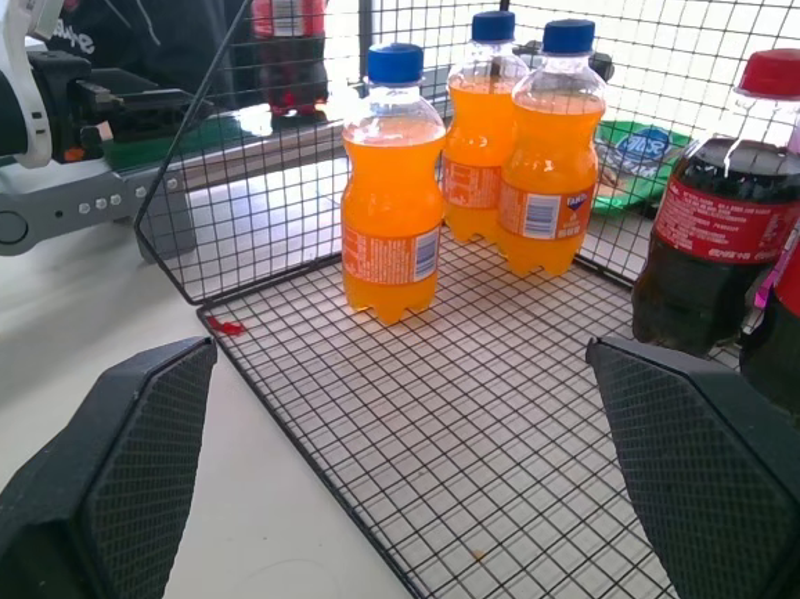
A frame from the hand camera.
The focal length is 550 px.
> Between the green chip bag at [638, 154] and the label at [706, 226], which is nearer the lens?
The label
> From this photo, how wide is the bottle at [392, 201]?
5.0cm
> Compute the norm of the vector from the label at [706, 226] to the green chip bag at [638, 154].
31.8cm
> Check the length of the bottle at [392, 201].
16.1cm
